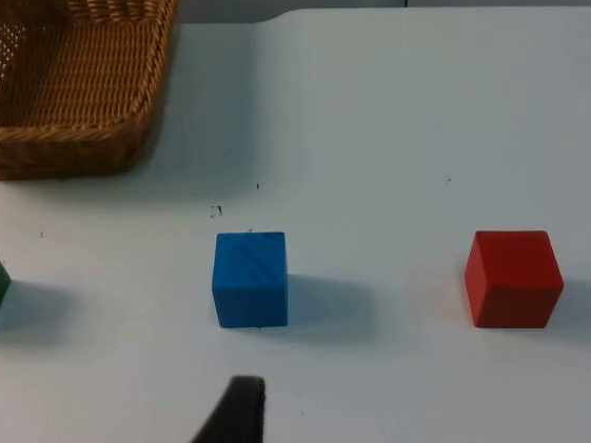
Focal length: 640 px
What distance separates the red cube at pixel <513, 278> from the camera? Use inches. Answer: 16.5 inches.
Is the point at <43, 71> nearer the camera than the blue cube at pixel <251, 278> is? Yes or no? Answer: No.
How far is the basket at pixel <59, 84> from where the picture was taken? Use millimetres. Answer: 661 millimetres.
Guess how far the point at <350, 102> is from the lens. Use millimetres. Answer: 640 millimetres.
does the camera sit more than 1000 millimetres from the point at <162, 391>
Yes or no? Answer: No.
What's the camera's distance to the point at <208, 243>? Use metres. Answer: 0.518 metres.
